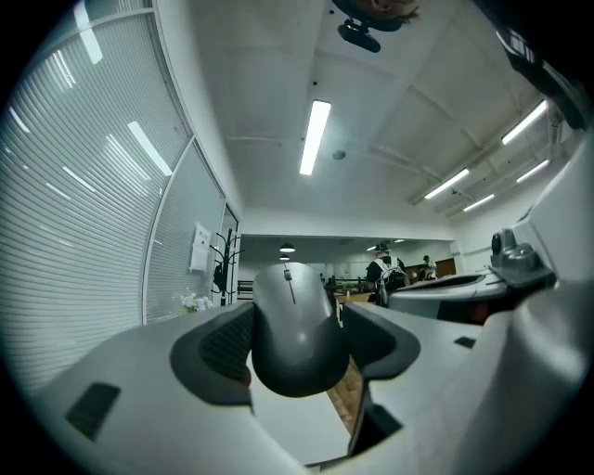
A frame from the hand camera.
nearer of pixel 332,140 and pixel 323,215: Pixel 332,140
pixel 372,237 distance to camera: 3.36 m
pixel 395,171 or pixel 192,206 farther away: Pixel 395,171
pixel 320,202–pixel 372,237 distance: 1.63 m
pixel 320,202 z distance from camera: 3.39 m
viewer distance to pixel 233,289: 2.41 m
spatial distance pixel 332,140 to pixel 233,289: 3.42 m
